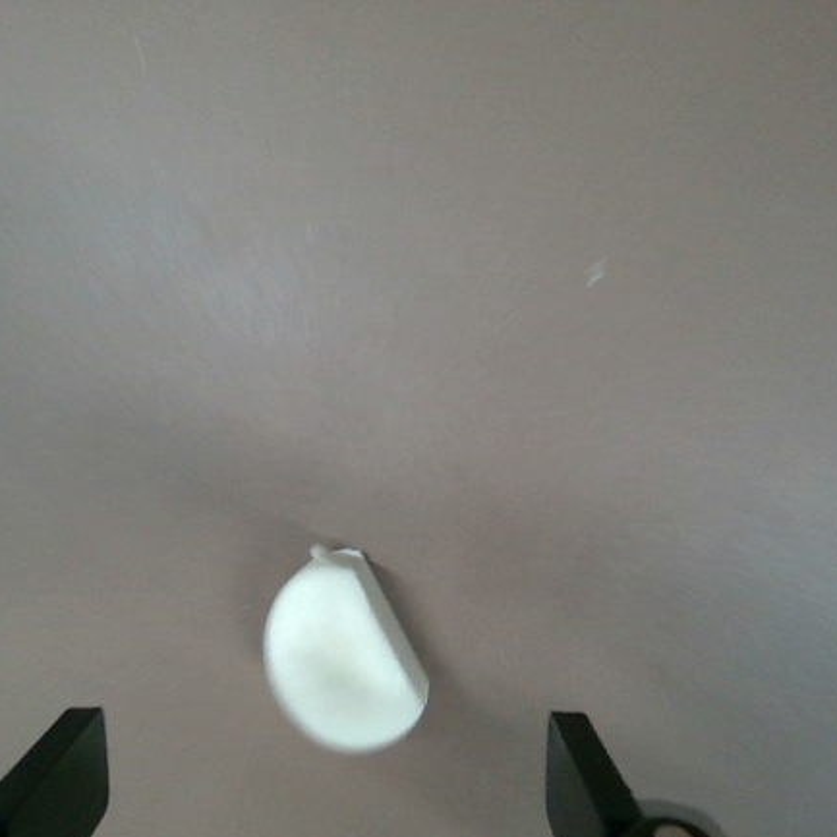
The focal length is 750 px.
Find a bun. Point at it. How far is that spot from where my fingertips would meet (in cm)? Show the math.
Where the fingertips would meet: at (326, 755), depth ≈ 16.4 cm
Bun: at (345, 660), depth ≈ 24.8 cm
Forward = object depth − fingertip depth = 24.8 − 16.4 = 8.4 cm
Right of the fingertips ≈ 0.1 cm
Down from the fingertips ≈ 0.0 cm
Straight-line distance = √(forward² + right² + down²) = √(8.4² + 0.1² + 0.0²) = 8.4 cm
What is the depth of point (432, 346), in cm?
25.4
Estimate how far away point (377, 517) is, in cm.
26.0
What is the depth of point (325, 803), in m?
0.27
